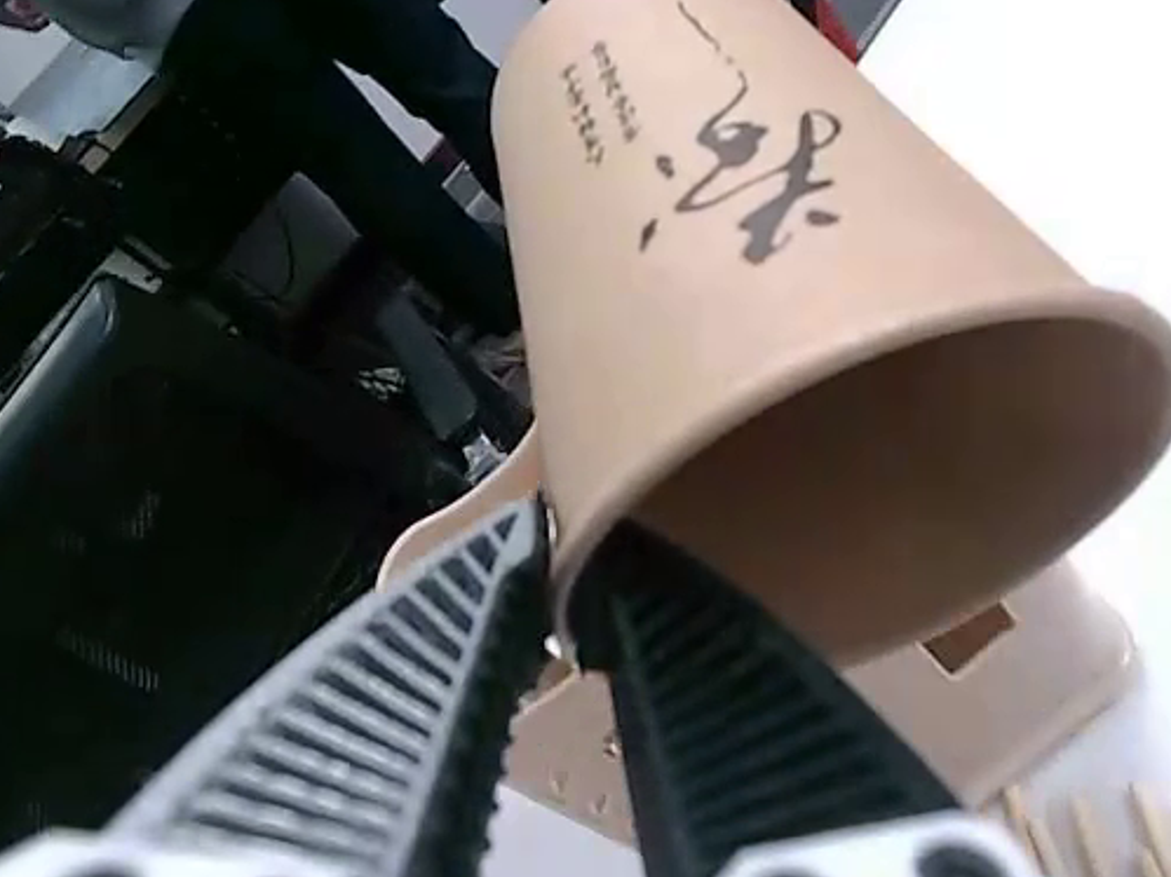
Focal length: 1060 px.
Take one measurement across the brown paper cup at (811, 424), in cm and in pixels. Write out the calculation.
Real size ≈ 10.0 cm
Edges: (501, 161), (1005, 589)
Apparent size = √((1005 − 501)² + (589 − 161)²) = 661 px
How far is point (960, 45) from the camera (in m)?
0.528
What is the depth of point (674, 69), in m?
0.147
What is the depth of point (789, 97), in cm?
13.5
